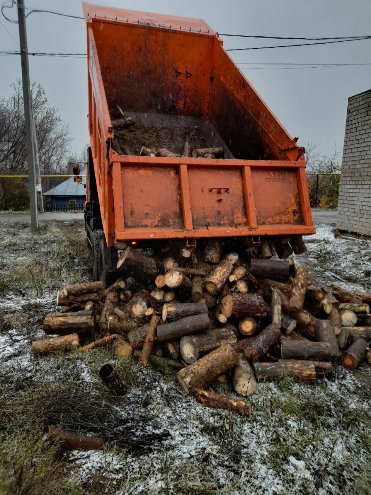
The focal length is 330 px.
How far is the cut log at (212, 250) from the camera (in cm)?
382.6
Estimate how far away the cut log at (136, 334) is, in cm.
337.9
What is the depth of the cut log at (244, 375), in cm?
285.4
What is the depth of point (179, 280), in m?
3.527
